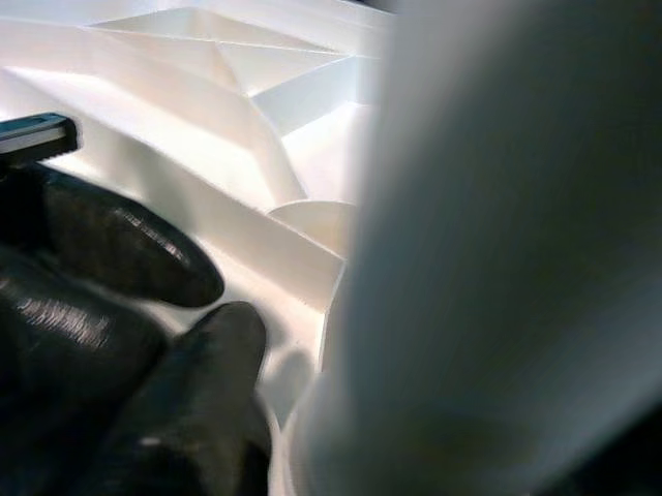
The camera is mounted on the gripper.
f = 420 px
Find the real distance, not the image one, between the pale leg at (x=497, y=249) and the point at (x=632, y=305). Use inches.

Somewhere around 0.9 in.

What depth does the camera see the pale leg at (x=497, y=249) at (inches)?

It's 2.9 in away.

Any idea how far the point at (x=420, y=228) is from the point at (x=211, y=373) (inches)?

approx 1.8 in

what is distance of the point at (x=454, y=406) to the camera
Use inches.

3.0 in, roughly.

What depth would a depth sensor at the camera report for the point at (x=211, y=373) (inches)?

Close to 2.3 in.

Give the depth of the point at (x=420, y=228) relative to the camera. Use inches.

Roughly 3.2 in.

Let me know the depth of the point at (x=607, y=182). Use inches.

The point at (x=607, y=182) sits about 2.6 in away.

